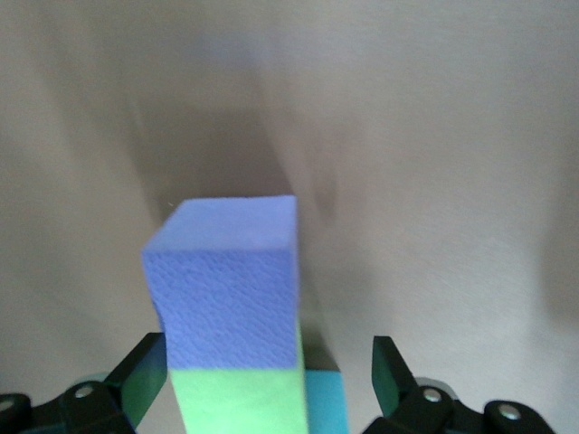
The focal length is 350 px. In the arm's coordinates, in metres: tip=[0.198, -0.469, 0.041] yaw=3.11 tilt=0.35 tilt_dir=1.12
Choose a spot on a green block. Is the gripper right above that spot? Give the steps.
Green block: pixel (240, 398)
Going straight down, the gripper lands at: (270, 353)
Gap right in the picture ≈ -0.013 m
Gap up in the picture ≈ -0.018 m
Picture right, in the arm's axes = (cos(yaw), sin(yaw)) = (cos(3.11), sin(3.11)) = (-1.000, 0.032)
Picture up, in the arm's axes = (-sin(yaw), cos(yaw)) = (-0.032, -1.000)
Move = gap right × picture right + gap up × picture up = -0.013 × (-1.000, 0.032) + (-0.018) × (-0.032, -1.000) = (0.014, 0.018) m
Goal = tip + move = (0.198, -0.469) + (0.014, 0.018) = (0.212, -0.451) m
Length of the move = √(0.014² + 0.018²) = 0.023 m
Lined up (within 0.02 m)? 0.023 ≥ 0.02, so no
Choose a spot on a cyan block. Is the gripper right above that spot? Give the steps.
Cyan block: pixel (328, 406)
Going straight down, the gripper lands at: (270, 353)
Gap right in the picture ≈ 0.027 m
Gap up in the picture ≈ -0.082 m
Picture right, in the arm's axes = (cos(yaw), sin(yaw)) = (cos(3.11), sin(3.11)) = (-1.000, 0.032)
Picture up, in the arm's axes = (-sin(yaw), cos(yaw)) = (-0.032, -1.000)
Move = gap right × picture right + gap up × picture up = 0.027 × (-1.000, 0.032) + (-0.082) × (-0.032, -1.000) = (-0.024, 0.083) m
Goal = tip + move = (0.198, -0.469) + (-0.024, 0.083) = (0.174, -0.386) m
Length of the move = √((-0.024)² + 0.083²) = 0.086 m
Lined up (within 0.02 m)? 0.086 ≥ 0.02, so no
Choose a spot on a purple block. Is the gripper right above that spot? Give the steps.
Purple block: pixel (226, 272)
Going straight down, the gripper lands at: (270, 353)
Gap right in the picture ≈ -0.013 m
Gap up in the picture ≈ 0.051 m
Picture right, in the arm's axes = (cos(yaw), sin(yaw)) = (cos(3.11), sin(3.11)) = (-1.000, 0.032)
Picture up, in the arm's axes = (-sin(yaw), cos(yaw)) = (-0.032, -1.000)
Move = gap right × picture right + gap up × picture up = -0.013 × (-1.000, 0.032) + 0.051 × (-0.032, -1.000) = (0.011, -0.051) m
Goal = tip + move = (0.198, -0.469) + (0.011, -0.051) = (0.209, -0.520) m
Length of the move = √(0.011² + (-0.051)²) = 0.052 m
Lined up (within 0.02 m)? 0.052 ≥ 0.02, so no
